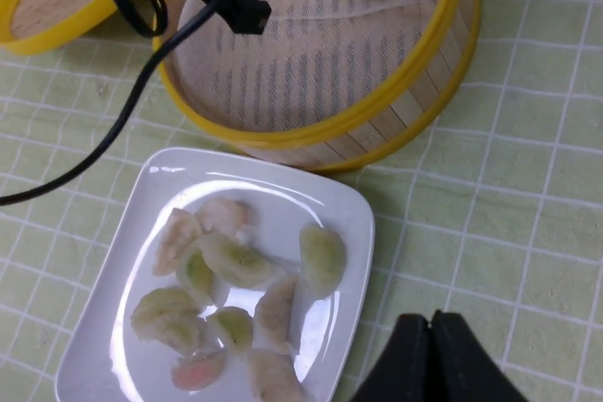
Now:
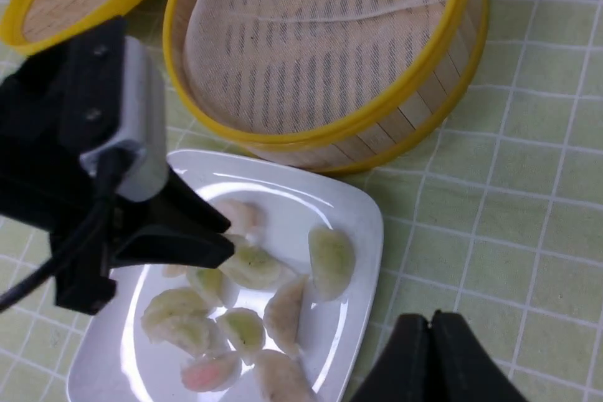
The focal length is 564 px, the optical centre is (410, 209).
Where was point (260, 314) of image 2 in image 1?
[251, 313]
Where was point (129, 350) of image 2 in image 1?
[118, 349]
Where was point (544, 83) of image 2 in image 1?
[535, 82]
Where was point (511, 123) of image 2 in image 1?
[503, 121]
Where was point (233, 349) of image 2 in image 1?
[223, 348]
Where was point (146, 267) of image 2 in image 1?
[135, 266]
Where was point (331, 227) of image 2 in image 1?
[322, 225]
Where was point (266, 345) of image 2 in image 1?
[257, 344]
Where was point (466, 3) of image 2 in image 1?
[457, 1]
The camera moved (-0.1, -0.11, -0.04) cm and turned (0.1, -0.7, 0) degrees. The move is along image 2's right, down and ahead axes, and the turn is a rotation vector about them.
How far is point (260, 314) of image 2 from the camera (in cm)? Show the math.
Match in image 1: (251, 313)
Lens distortion: small
With the camera's turn undone = (251, 313) rotated by (-0.1, 0.7, 0) degrees = (258, 314)
Shift in x = 258 − 260 = -2 px, too small to triangulate
Estimated depth ≈ 44.2 cm
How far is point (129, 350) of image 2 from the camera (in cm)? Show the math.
Match in image 1: (118, 349)
Lens distortion: small
With the camera's turn undone = (118, 349) rotated by (-0.1, 0.7, 0) degrees = (127, 349)
Shift in x = 127 − 129 = -2 px, too small to triangulate
Estimated depth ≈ 47.0 cm
